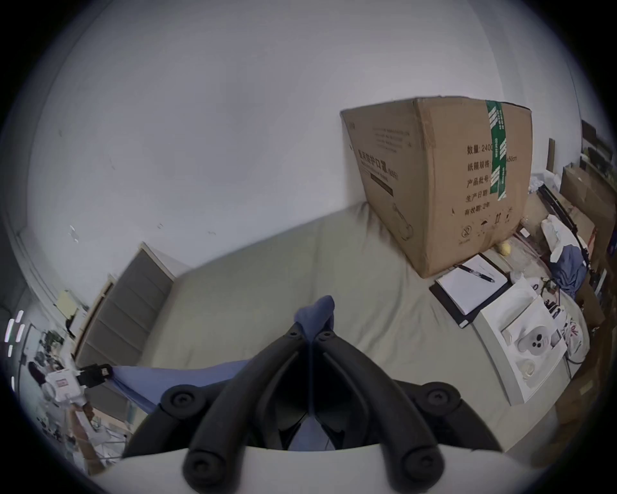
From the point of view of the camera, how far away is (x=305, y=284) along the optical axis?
0.675m

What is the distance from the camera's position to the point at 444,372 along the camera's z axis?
0.282m

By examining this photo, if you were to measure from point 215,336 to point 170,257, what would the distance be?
854 millimetres

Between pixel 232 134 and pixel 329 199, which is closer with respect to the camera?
pixel 232 134

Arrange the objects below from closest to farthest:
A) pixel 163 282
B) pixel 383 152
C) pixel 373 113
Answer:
pixel 373 113, pixel 383 152, pixel 163 282

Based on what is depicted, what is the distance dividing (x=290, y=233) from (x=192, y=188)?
0.617m

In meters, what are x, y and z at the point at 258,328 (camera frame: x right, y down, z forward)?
(-0.177, 0.284, 0.591)

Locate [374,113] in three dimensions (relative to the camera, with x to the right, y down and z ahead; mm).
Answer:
(190, -387, 413)

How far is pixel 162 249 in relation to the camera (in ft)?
3.459

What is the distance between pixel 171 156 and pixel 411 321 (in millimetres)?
1261

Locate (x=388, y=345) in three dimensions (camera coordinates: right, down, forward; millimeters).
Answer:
(207, 253, 402)

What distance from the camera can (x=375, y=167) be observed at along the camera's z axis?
0.625 metres

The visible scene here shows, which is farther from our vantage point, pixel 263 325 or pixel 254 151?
pixel 254 151

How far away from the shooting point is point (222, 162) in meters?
0.796

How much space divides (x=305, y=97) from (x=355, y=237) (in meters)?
0.690

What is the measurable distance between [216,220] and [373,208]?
87.8 cm

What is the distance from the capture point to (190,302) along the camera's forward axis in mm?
861

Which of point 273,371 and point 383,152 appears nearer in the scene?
point 273,371

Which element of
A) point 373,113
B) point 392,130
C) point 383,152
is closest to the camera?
point 392,130

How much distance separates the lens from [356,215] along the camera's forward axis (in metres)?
0.910

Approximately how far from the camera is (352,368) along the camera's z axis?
6.2cm

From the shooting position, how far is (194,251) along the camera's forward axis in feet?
3.589

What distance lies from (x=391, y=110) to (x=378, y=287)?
0.505 metres
